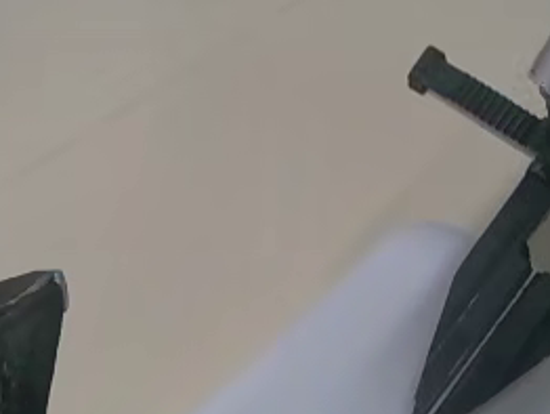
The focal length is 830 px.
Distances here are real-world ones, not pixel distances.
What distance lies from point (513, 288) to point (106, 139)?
215 millimetres

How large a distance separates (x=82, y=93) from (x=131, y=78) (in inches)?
0.95

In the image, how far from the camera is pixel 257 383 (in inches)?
9.94

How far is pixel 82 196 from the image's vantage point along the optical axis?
0.338 metres

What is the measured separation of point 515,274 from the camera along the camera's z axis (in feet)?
0.666

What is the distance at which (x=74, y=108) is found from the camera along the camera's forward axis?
1.266 feet

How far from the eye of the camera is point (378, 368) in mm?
260

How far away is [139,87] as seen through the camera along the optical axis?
396mm

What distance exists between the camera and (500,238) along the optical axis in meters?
0.208

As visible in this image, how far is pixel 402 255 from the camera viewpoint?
29.9 cm

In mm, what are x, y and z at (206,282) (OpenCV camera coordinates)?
(-24, 27, 296)

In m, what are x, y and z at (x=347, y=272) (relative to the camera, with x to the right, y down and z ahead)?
(0.026, 0.023, 0.292)

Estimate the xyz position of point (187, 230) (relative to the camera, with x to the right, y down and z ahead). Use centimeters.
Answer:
(-3.3, 0.9, 31.8)

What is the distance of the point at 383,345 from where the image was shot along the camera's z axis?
267 millimetres
